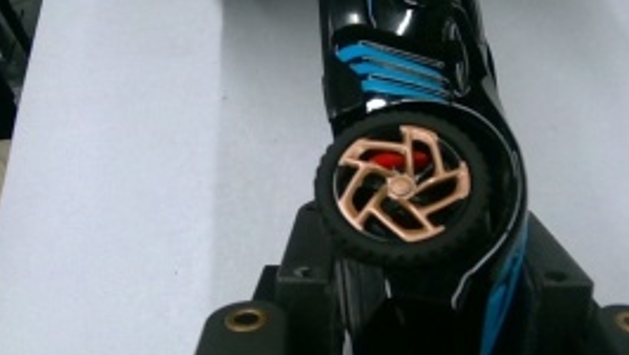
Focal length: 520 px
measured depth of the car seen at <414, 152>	0.078m
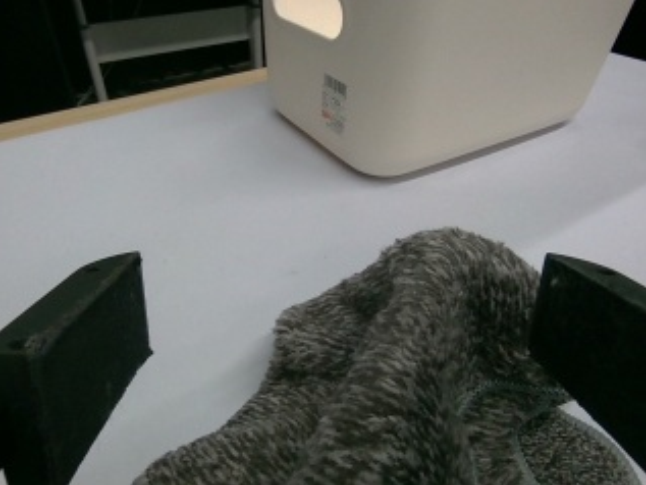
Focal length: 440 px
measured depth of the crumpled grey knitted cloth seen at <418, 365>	0.115m
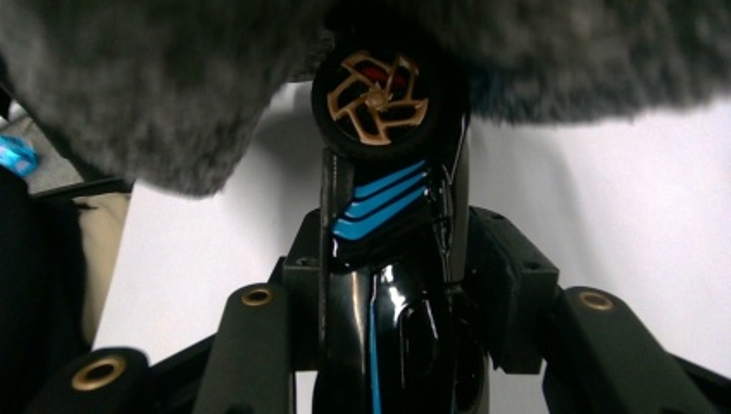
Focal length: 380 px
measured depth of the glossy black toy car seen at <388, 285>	0.069m
